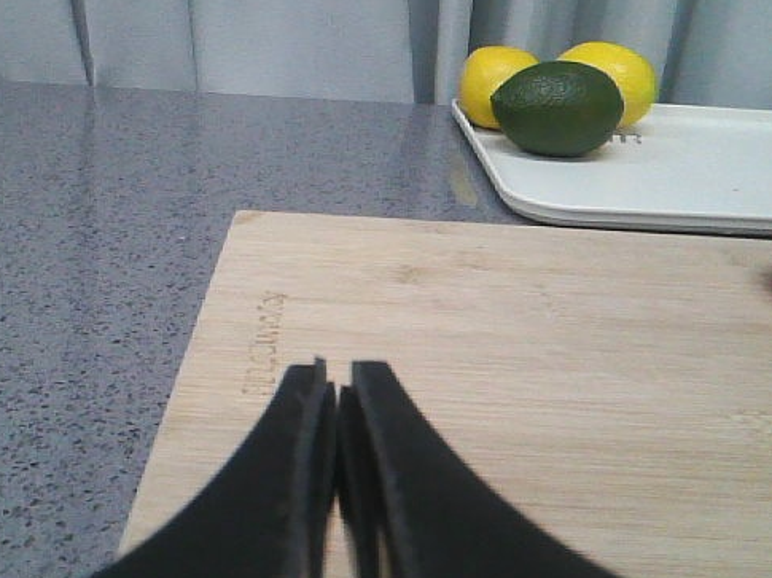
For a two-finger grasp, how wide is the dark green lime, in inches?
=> 3.0 in
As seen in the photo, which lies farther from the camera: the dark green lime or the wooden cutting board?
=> the dark green lime
